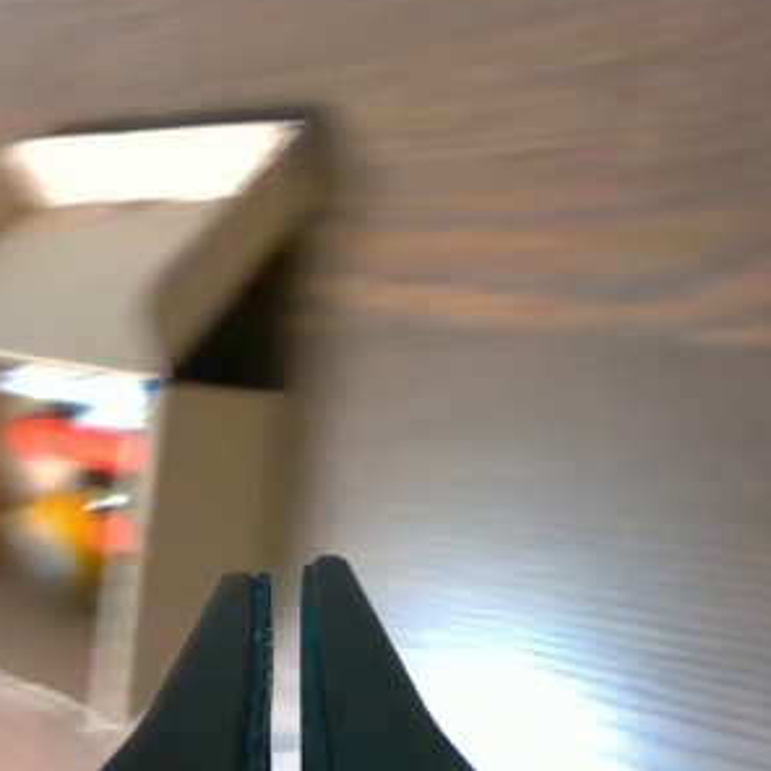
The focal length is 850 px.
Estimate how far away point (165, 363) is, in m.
0.34
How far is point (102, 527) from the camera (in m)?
0.45
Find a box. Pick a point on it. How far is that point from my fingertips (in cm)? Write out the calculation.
Where the fingertips would meet: pixel (274, 632), depth ≈ 9.5 cm
Box: pixel (84, 261), depth ≈ 43.5 cm
Ahead = object depth - fingertip depth = 43.5 - 9.5 = 34.0 cm
Right of the fingertips ≈ -9.8 cm
Down from the fingertips ≈ -6.6 cm
Straight-line distance = √(ahead² + right² + down²) = √(34.0² + (-9.8)² + (-6.6)²) = 36.0 cm
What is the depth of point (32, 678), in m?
0.37
